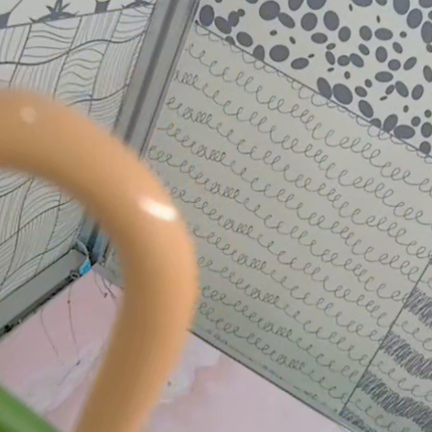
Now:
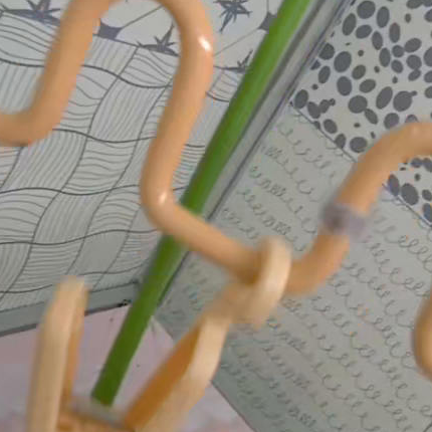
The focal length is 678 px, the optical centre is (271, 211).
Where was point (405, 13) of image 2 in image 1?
out of view
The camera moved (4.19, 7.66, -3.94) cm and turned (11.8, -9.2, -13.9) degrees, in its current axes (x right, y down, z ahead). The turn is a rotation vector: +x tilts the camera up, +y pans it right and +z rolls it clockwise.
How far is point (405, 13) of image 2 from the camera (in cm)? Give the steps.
Same point in image 1: out of view, so can't triangulate
Depth: about 68.9 cm
